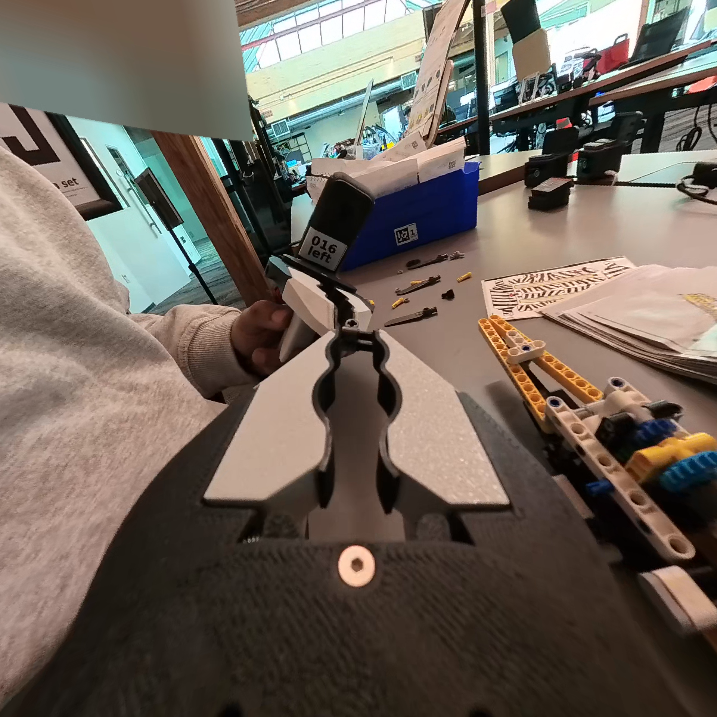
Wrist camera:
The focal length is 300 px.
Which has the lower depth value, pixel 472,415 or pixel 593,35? Pixel 472,415.
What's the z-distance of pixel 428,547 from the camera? 5.2 centimeters.
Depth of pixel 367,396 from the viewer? 26.8 centimeters.
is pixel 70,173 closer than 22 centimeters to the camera No.
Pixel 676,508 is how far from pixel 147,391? 28.1 centimeters.
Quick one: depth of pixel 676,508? 11.2 centimeters.
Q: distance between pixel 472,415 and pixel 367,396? 18.5 centimeters.
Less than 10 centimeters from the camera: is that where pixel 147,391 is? No.
